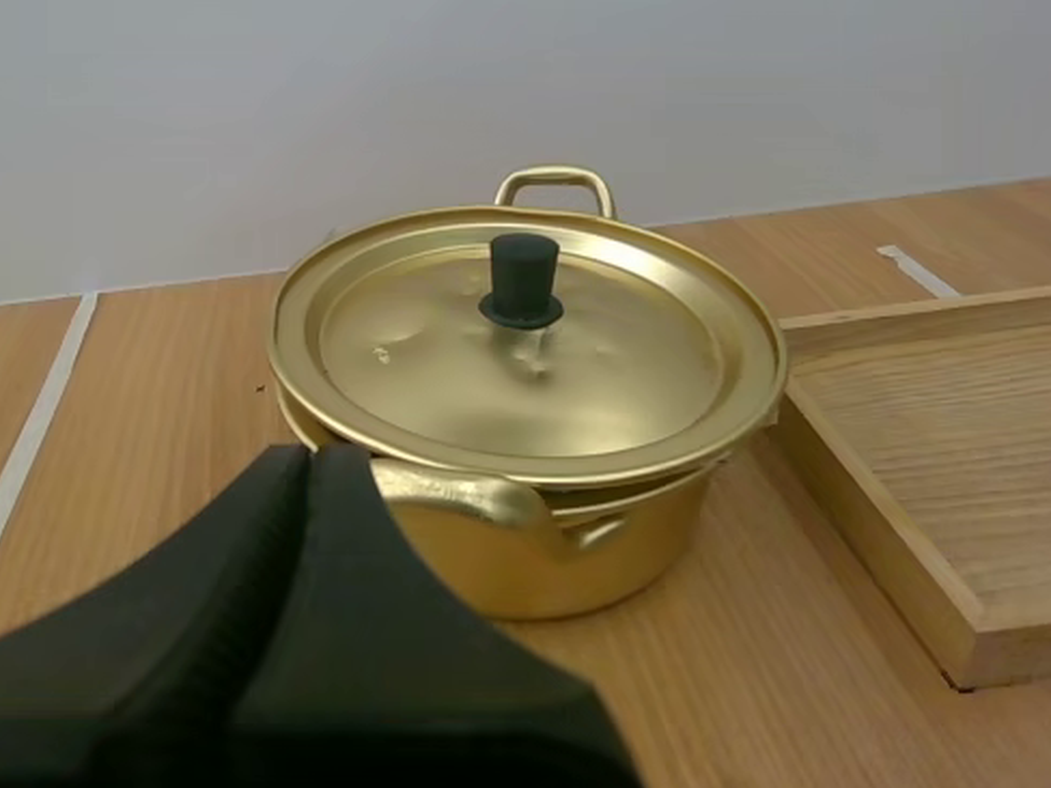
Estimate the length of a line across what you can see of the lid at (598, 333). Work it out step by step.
Real size: about 17.3 cm
Edges: (289, 277), (785, 368)
Size in pixels = sqrt((785 - 289)^2 + (368 - 277)^2) = 504 px
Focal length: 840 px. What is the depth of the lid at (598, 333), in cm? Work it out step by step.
Distance = focal length * real size / size in pixels = 840 * 17.3 / 504 = 28.8 cm
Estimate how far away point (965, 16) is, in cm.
46.0
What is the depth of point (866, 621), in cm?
25.8
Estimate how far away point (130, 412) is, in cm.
39.0
